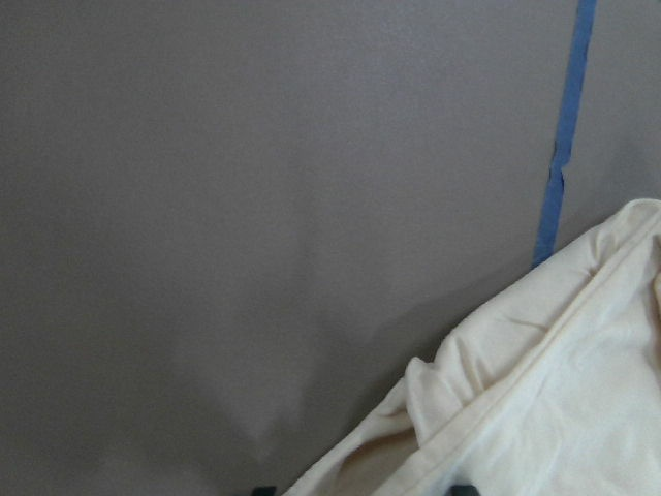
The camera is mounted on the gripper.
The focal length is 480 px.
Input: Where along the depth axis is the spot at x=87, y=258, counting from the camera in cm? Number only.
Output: 14.0
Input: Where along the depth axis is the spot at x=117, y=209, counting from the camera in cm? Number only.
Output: 14.3
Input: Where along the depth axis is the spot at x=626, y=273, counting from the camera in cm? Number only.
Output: 18.9
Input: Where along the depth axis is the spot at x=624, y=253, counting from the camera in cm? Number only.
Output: 19.1
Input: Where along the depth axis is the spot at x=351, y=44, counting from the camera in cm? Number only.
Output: 17.0
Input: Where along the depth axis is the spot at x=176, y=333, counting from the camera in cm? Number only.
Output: 14.7
